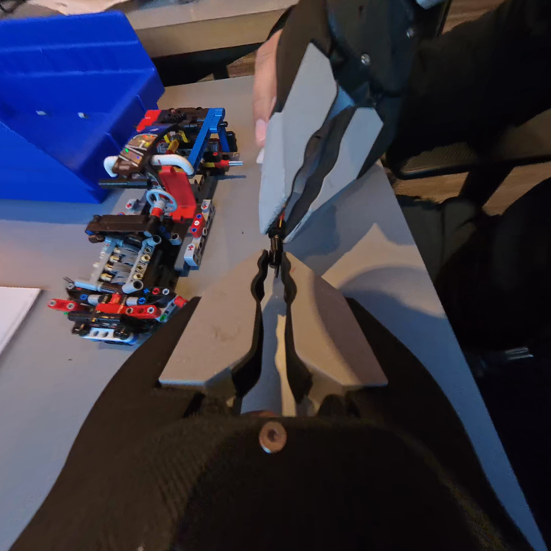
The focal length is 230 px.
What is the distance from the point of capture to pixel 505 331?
0.189 m

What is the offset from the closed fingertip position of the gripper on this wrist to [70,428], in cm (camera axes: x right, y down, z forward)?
(-14.0, 11.9, 0.5)

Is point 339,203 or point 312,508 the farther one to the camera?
point 339,203

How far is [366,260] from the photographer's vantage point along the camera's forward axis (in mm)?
202

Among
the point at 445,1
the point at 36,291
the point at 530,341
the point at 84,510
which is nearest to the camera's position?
the point at 84,510

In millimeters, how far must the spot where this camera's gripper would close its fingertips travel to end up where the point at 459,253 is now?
263

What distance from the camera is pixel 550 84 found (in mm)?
240

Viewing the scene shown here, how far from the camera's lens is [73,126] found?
0.346m

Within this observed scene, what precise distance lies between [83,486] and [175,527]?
0.075 feet

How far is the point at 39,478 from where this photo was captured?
14.5 cm

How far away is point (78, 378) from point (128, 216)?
0.127 m

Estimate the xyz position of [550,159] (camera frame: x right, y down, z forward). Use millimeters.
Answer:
(342, -144, 287)

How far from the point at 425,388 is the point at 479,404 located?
0.131 meters

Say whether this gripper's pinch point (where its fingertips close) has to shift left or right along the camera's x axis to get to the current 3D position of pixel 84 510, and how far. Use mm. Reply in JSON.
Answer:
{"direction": "left", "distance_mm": 33}

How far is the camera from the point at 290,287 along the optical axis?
0.337ft

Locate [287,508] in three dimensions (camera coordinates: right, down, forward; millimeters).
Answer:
(2, 41, 41)

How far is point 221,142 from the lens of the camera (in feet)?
0.857

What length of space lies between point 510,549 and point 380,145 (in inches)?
6.95

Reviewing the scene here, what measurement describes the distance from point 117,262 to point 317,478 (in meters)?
0.194

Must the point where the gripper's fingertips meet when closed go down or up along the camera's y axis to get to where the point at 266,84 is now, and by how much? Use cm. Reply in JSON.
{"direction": "up", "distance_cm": 10.8}

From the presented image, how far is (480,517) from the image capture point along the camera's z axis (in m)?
0.041

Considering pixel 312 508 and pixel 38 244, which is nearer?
pixel 312 508

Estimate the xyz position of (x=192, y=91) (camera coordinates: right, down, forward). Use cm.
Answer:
(-13.4, -29.5, 37.2)

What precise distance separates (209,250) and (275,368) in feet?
0.404

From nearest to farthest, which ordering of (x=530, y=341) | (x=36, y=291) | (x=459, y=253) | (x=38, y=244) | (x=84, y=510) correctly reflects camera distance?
(x=84, y=510), (x=530, y=341), (x=36, y=291), (x=38, y=244), (x=459, y=253)

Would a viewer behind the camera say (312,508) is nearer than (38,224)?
Yes

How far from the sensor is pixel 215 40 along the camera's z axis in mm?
343
